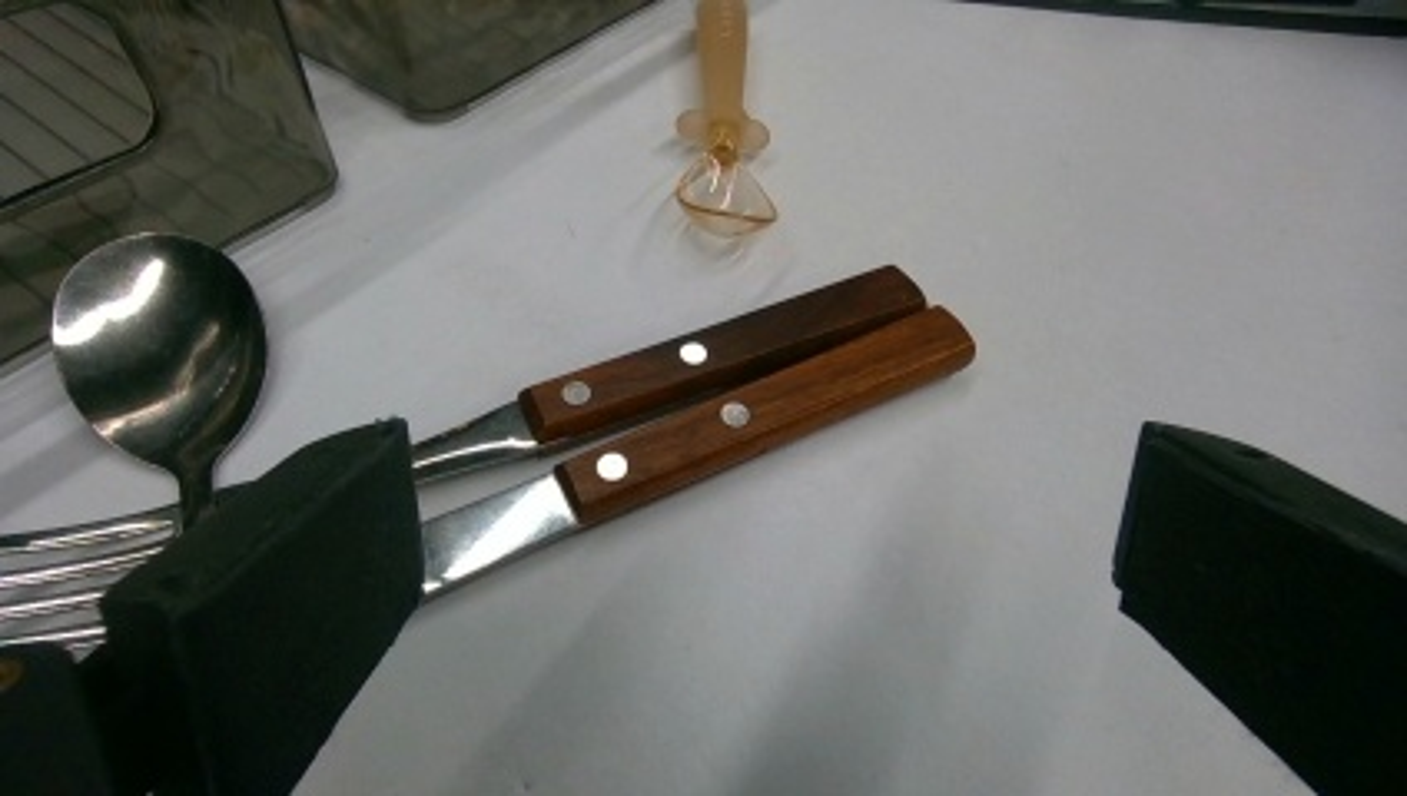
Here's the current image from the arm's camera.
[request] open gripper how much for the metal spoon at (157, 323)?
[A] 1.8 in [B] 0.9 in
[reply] [A]
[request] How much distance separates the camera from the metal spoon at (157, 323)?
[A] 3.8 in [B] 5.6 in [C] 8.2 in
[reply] [B]
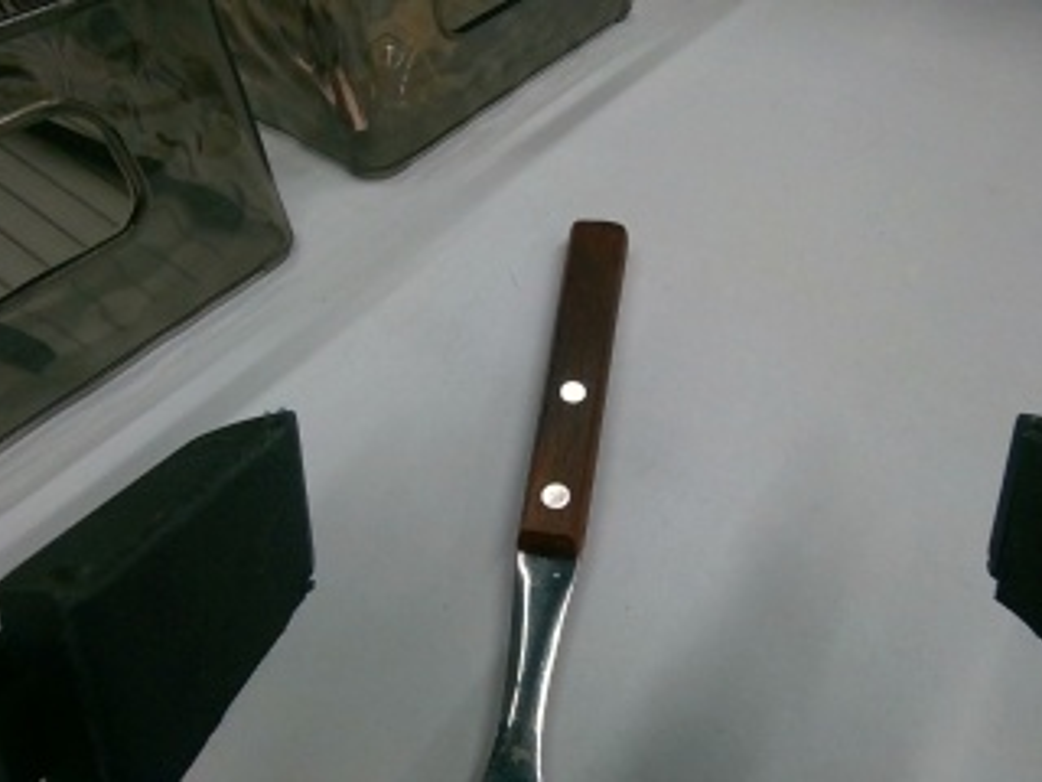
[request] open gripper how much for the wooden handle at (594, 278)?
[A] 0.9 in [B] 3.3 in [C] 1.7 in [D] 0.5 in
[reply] [D]
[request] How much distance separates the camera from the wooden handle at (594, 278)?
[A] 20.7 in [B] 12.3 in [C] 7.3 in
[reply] [C]
